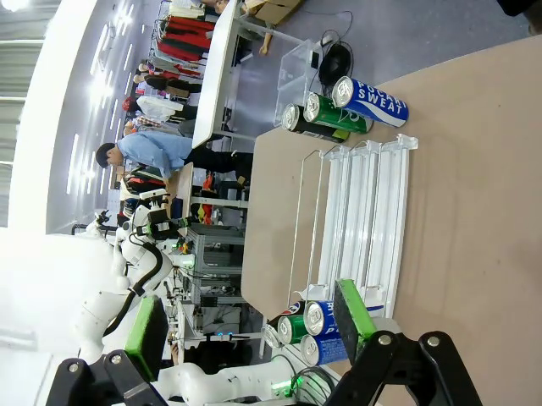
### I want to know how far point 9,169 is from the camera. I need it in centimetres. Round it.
329 cm

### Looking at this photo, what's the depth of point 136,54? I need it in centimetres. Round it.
500 cm

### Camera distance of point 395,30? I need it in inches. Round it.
68 in

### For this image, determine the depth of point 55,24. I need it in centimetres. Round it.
325 cm

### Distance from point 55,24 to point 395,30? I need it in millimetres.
4644 mm

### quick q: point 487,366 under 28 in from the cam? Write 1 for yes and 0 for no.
1

